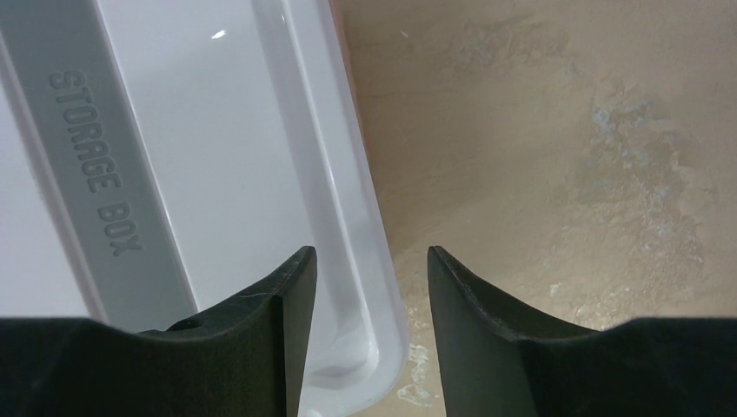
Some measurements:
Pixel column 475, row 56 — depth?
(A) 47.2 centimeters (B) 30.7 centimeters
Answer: B
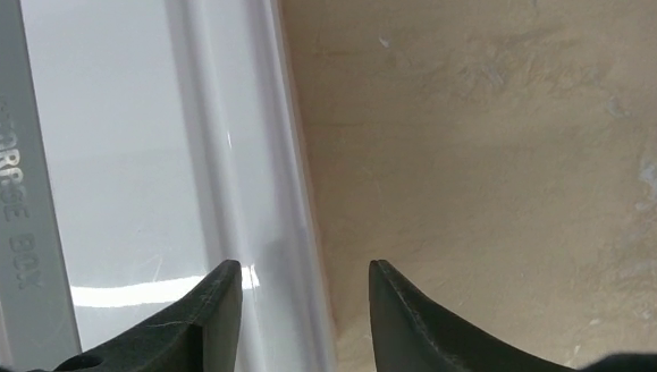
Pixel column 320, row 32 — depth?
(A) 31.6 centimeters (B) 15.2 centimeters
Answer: A
